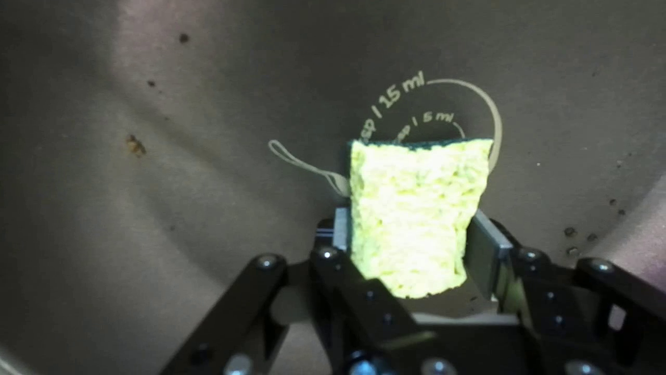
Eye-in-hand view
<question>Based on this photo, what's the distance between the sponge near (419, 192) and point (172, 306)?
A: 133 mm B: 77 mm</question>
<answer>A</answer>
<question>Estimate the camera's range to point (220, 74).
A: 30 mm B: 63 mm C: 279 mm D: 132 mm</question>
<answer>D</answer>
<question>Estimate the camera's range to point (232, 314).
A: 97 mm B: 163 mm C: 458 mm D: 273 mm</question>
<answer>A</answer>
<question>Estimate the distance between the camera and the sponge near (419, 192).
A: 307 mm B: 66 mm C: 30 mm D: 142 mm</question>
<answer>D</answer>
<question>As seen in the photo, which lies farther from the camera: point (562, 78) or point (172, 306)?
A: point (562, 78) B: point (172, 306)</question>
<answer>B</answer>
